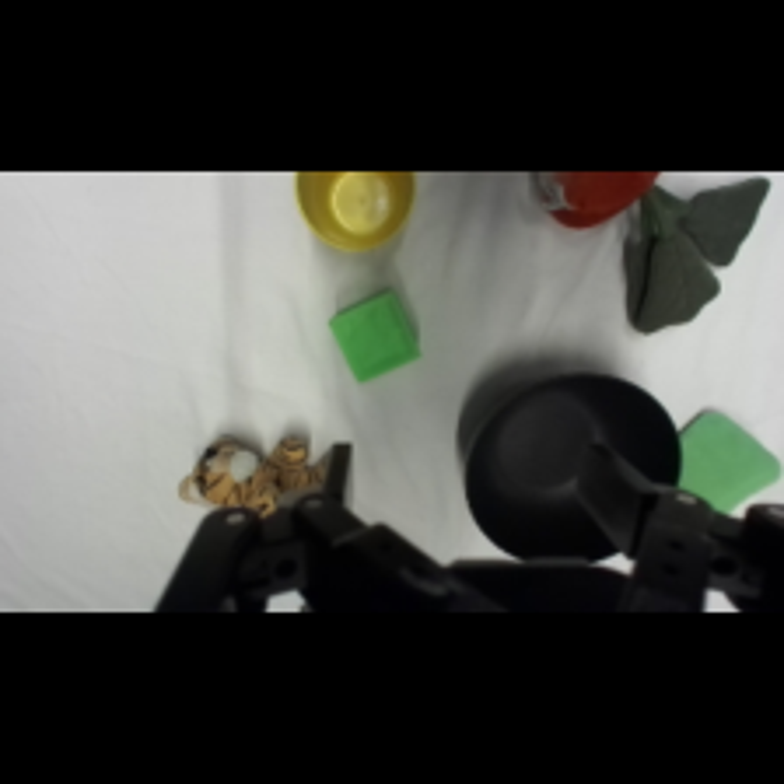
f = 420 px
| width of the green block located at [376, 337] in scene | 57 millimetres |
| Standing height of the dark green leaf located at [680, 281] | 43 millimetres |
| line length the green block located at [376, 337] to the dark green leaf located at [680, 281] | 238 millimetres |
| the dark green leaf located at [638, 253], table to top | 35 millimetres |
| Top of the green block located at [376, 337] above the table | 52 millimetres |
